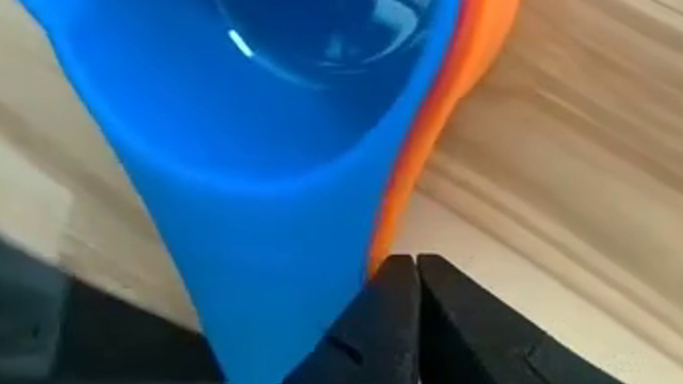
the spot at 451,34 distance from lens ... 86 mm
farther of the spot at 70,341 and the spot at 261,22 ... The spot at 261,22
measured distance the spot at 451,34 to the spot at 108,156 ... 142 mm
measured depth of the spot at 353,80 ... 145 mm
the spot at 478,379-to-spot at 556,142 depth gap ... 73 mm
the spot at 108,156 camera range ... 199 mm
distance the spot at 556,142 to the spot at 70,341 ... 108 mm
